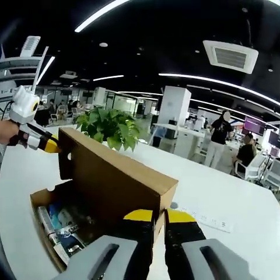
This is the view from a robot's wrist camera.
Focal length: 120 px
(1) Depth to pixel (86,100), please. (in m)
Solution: The camera is 6.21 m from pixel (86,100).
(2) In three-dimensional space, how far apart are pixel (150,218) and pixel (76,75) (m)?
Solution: Roughly 6.91 m in a straight line.
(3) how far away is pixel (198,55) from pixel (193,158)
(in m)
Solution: ~2.76 m
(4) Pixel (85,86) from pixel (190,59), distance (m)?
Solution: Close to 5.62 m.
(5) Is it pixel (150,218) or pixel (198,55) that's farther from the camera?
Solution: pixel (198,55)
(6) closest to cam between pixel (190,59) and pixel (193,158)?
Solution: That would be pixel (190,59).
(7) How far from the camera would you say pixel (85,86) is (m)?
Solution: Looks like 6.01 m.
